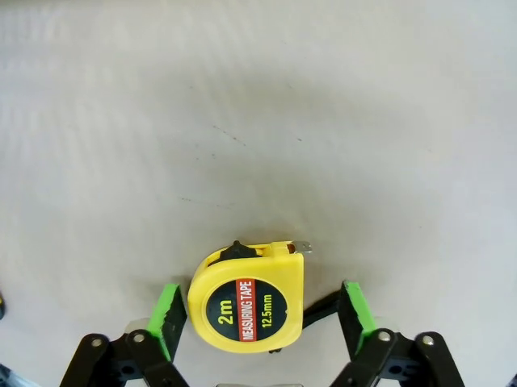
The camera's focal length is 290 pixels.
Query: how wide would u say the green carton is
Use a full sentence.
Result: I can't see the green carton here.
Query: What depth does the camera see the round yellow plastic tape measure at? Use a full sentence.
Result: From the lens, the round yellow plastic tape measure is about 13.3cm away.
